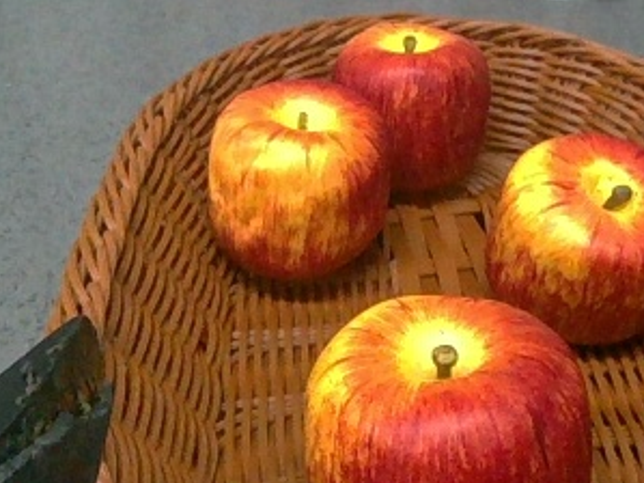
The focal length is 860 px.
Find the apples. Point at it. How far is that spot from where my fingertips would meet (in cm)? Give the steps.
Where the fingertips would meet: at (445, 330), depth: about 10.2 cm
Apples: at (446, 449), depth: about 19.0 cm
Ahead = object depth - fingertip depth = 19.0 - 10.2 = 8.8 cm
Right of the fingertips: about 0.8 cm
Down from the fingertips: about 4.5 cm
Total distance = sqrt(ahead^2 + right^2 + down^2) = sqrt(8.8^2 + 0.8^2 + 4.5^2) = 9.9 cm
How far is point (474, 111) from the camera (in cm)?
35.9
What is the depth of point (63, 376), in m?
0.085
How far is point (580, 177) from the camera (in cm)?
28.7
